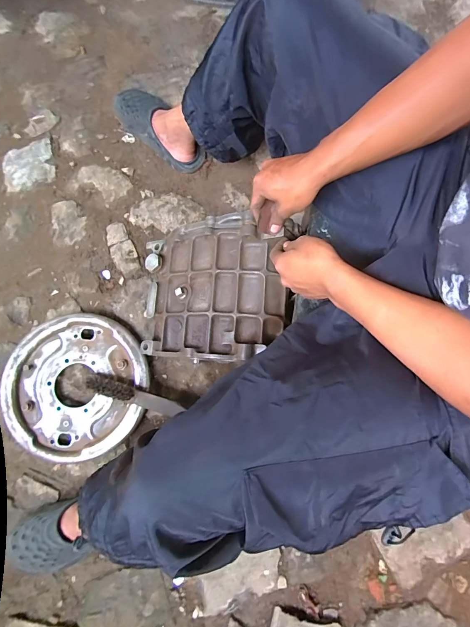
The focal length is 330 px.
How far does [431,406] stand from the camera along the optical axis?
306 mm

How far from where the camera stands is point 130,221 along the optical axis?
801 millimetres

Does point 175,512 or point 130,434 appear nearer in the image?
point 175,512

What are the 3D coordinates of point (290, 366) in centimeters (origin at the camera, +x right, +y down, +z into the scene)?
(5.9, 5.6, 34.2)

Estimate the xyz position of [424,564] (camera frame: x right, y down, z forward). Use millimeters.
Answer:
(349, 461, 594)

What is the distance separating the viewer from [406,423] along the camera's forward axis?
29.5 centimetres

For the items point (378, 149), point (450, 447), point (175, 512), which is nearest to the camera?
point (175, 512)

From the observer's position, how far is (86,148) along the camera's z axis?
0.851m

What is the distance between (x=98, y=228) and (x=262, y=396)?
0.683 metres

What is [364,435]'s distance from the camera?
0.931ft

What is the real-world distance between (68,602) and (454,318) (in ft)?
2.645

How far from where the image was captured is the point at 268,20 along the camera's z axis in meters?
0.392

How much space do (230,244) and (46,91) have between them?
30.42 inches

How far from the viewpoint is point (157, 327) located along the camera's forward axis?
2.015ft

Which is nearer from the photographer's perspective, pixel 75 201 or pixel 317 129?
pixel 317 129

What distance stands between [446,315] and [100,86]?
3.383 ft

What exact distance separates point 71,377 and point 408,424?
0.667 metres

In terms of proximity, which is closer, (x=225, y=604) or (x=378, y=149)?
(x=378, y=149)

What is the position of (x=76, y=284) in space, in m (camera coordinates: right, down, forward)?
(-0.370, -0.069, 0.770)

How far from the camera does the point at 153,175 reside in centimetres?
84.0

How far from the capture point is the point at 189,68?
0.886 m

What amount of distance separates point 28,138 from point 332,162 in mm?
857

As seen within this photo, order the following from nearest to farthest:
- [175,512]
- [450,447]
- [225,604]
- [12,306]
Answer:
[175,512] < [450,447] < [225,604] < [12,306]
